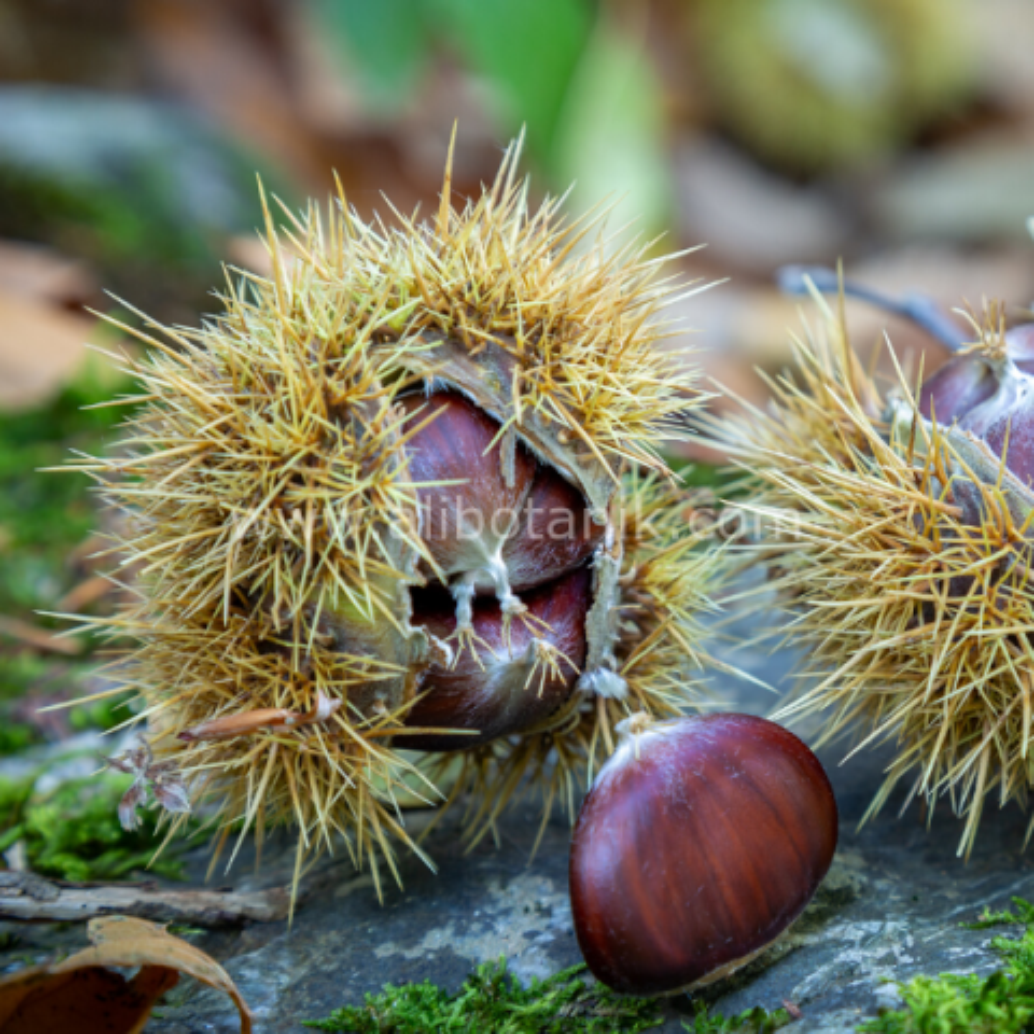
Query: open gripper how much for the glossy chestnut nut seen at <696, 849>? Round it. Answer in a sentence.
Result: For the glossy chestnut nut seen at <696, 849>, the width is 3cm.
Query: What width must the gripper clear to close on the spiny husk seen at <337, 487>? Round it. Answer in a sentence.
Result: The physical width of the spiny husk seen at <337, 487> comes out to 7cm.
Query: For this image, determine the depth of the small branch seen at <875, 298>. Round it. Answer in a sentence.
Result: In camera coordinates, the small branch seen at <875, 298> has a depth of 22cm.
